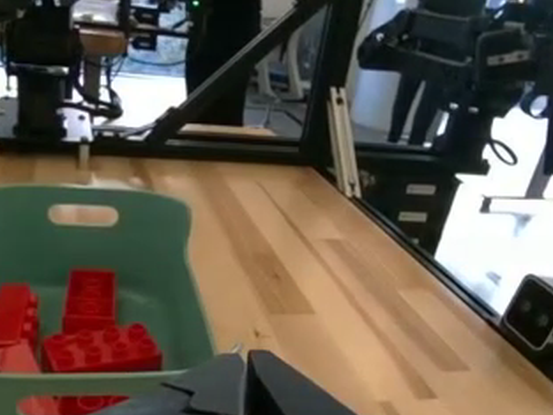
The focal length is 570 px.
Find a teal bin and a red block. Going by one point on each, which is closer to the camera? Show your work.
Teal bin: pixel (6, 246), depth ≈ 39.0 cm
Red block: pixel (117, 348), depth ≈ 33.5 cm
Compare the depths: 33.5 < 39.0
Answer: red block
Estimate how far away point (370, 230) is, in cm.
60.7
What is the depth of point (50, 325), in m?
0.376
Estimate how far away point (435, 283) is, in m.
0.515
